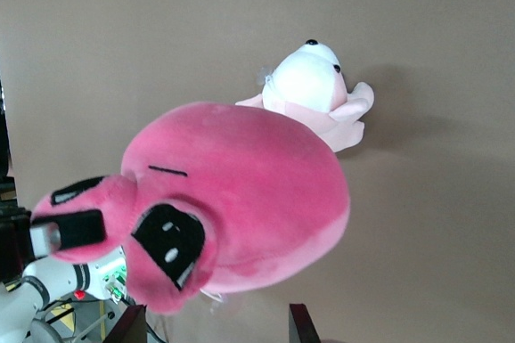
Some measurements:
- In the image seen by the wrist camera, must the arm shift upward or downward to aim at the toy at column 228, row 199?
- As shown by the wrist cam, the gripper reaches the toy at column 228, row 199 in aim by moving up.
